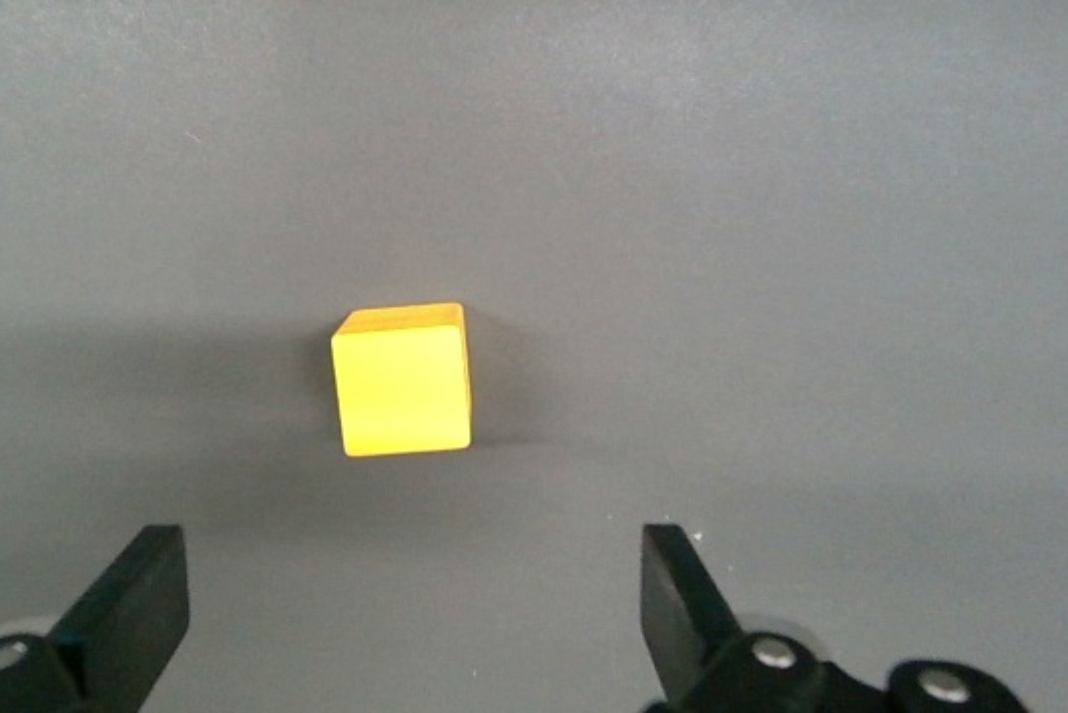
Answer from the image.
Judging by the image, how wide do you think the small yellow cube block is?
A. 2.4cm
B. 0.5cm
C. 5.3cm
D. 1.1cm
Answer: C
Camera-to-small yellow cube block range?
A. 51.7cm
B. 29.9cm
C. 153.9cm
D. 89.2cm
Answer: B
